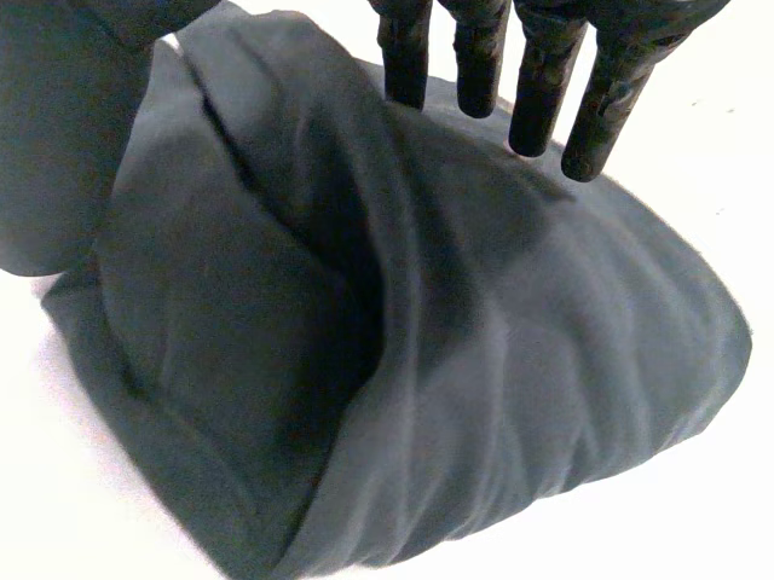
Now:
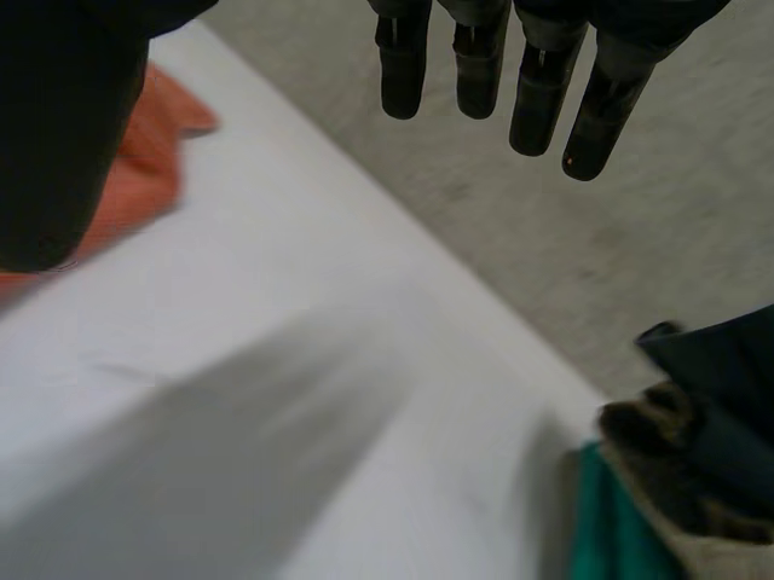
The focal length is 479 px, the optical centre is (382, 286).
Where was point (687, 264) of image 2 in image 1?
out of view
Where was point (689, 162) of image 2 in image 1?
out of view
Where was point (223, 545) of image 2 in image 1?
out of view
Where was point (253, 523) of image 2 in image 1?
out of view
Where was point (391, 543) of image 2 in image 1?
out of view
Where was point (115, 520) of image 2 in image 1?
out of view
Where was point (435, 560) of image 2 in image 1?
out of view
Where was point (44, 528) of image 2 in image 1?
out of view
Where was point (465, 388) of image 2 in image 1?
out of view
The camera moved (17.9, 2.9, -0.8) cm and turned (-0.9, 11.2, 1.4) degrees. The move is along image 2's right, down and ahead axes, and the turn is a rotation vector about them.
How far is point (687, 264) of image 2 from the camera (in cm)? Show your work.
Same point in image 1: out of view, so can't triangulate
Depth by eye ≈ 57.2 cm
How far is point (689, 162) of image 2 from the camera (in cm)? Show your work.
Same point in image 1: out of view, so can't triangulate
Depth by eye ≈ 54.7 cm
